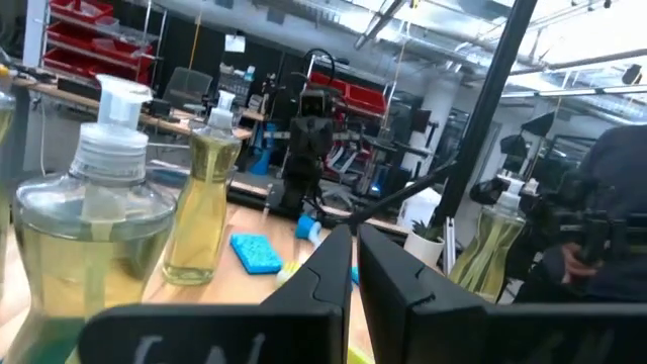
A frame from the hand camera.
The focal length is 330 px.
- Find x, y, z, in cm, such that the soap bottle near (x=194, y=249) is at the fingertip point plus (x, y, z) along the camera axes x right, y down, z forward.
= -17.4, 6.1, 29.7
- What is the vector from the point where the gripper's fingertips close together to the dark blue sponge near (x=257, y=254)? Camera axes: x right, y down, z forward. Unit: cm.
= -12.1, 9.2, 41.5
